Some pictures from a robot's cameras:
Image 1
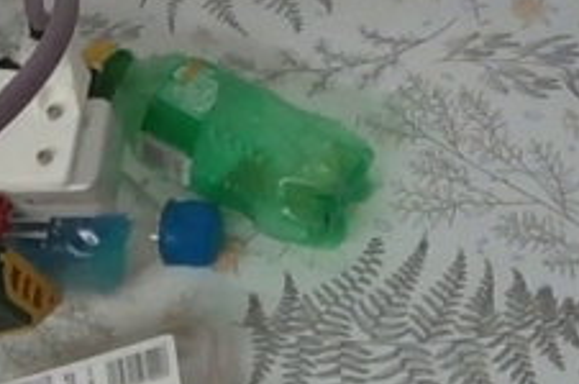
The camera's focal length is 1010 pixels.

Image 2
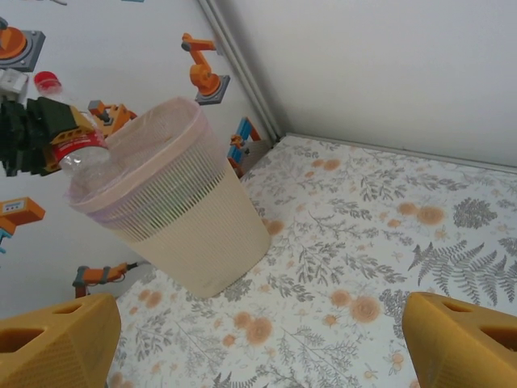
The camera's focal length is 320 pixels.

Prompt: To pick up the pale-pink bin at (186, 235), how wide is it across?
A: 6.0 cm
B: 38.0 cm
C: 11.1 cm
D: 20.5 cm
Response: D

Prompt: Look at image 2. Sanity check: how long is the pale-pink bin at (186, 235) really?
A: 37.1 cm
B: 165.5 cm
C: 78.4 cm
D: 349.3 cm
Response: A

